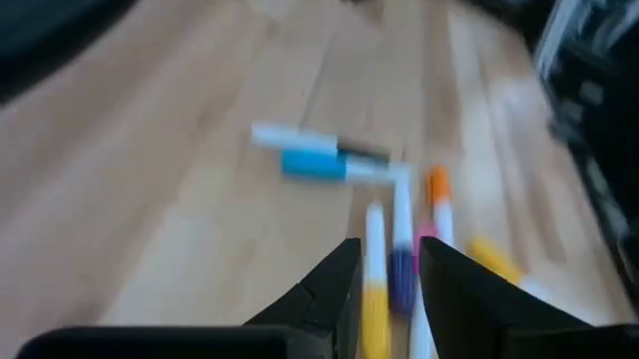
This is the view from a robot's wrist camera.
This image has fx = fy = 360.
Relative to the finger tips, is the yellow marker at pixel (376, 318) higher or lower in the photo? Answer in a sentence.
In the photo, the yellow marker at pixel (376, 318) appears lower than the finger tips.
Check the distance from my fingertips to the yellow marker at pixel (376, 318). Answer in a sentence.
Measured from the fingertips, the yellow marker at pixel (376, 318) is 2.8 inches away.
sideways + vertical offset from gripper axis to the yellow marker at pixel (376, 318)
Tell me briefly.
Move 0.1 inches left and 2.3 inches down.
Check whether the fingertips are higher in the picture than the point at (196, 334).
Yes.
